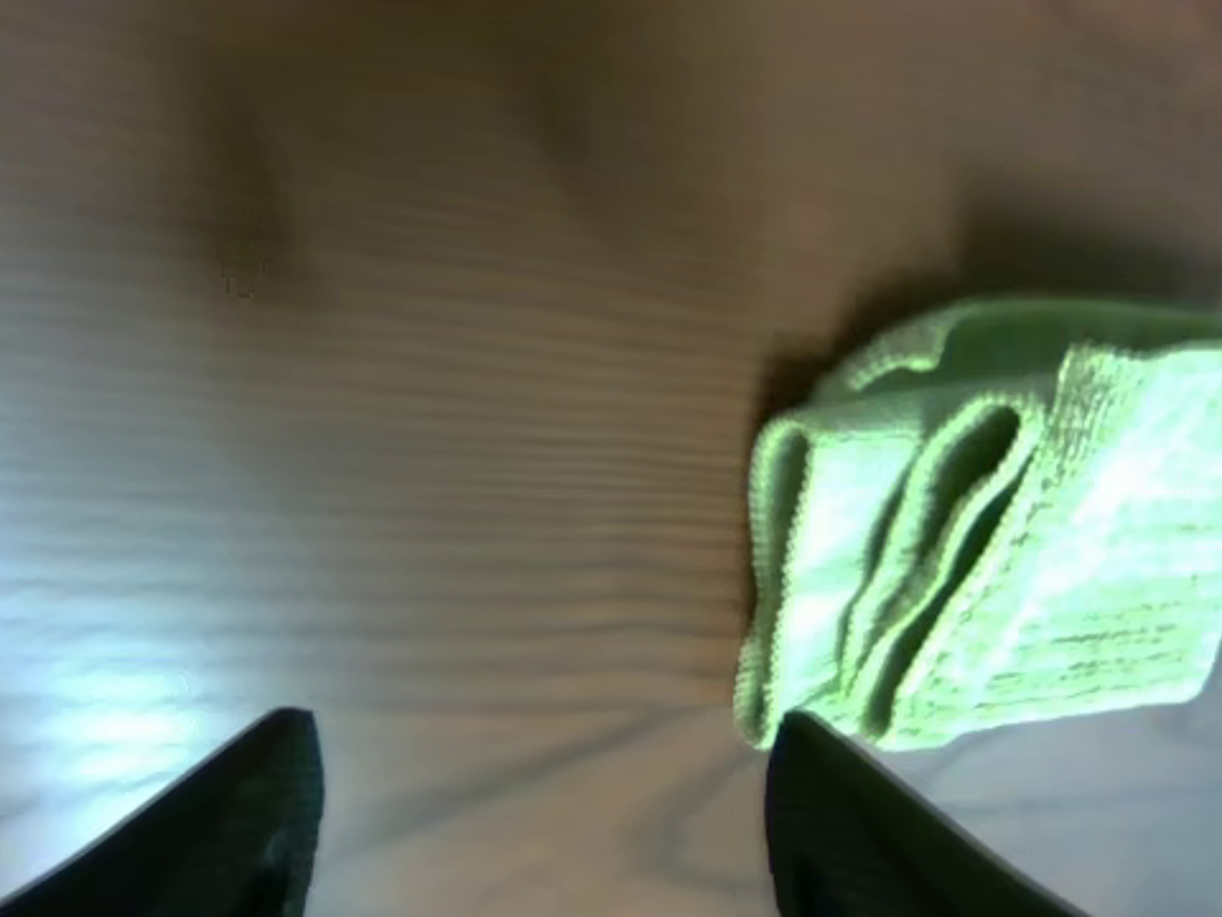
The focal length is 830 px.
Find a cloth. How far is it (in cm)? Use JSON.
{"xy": [1014, 480], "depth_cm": 18.8}
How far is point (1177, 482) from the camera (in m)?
0.211
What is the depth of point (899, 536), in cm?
19.3
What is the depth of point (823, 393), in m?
0.200
